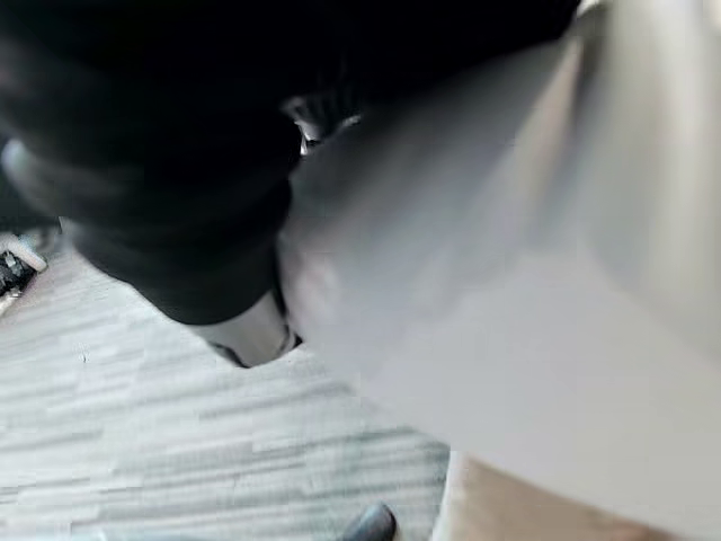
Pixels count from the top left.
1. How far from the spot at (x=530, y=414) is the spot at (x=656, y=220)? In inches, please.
2.2 inches.
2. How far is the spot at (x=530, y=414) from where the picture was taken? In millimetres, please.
97 millimetres.
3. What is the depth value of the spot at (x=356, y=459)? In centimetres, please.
69.7 centimetres.
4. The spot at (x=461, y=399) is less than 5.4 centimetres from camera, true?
No.
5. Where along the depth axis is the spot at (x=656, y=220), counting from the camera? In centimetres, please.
7.3 centimetres.
